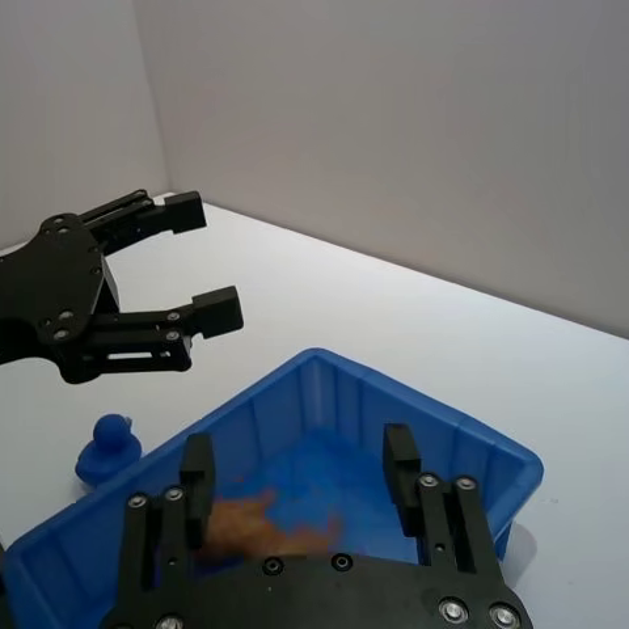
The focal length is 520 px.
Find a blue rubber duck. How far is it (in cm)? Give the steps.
Location: (112, 439)
Opposite edges: (75, 468), (132, 430)
Apparent span = √((132 - 75)² + (468 - 430)²) = 69 px
Real span ≈ 4.8 cm
Depth = focal length × real span / apparent span = 520 × 4.8 / 69 = 36.2 cm
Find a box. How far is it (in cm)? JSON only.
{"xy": [456, 439], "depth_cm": 31.5}
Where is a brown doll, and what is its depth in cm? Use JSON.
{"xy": [261, 526], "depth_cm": 31.5}
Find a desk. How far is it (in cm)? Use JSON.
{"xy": [417, 329], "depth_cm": 52.2}
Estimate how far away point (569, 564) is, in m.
0.306
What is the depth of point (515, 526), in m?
0.331
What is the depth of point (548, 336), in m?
0.491
